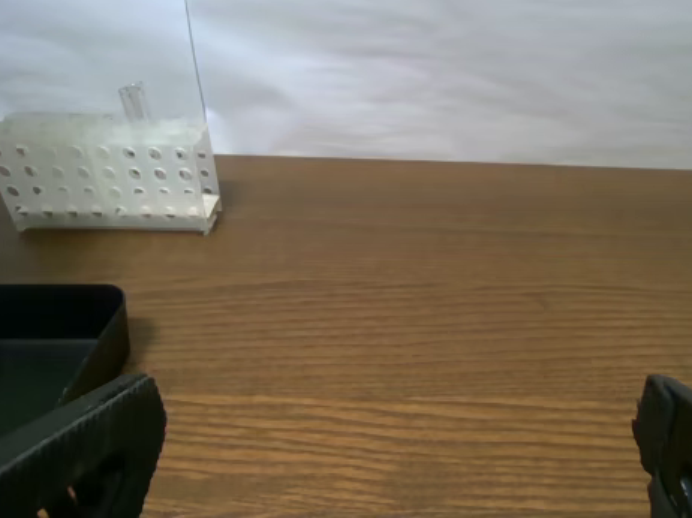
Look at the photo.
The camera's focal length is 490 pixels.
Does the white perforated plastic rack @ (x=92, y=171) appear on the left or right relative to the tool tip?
Left, that's it.
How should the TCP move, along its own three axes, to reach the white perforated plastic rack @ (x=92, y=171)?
The gripper should go 10.9 inches left, 2.6 inches down and 13.2 inches forward.
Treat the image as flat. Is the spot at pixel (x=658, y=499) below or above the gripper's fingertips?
The spot at pixel (x=658, y=499) appears below the gripper's fingertips in the image.
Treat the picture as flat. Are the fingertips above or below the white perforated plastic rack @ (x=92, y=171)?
The fingertips appear below the white perforated plastic rack @ (x=92, y=171) in the picture.
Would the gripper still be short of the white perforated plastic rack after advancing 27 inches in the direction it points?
no
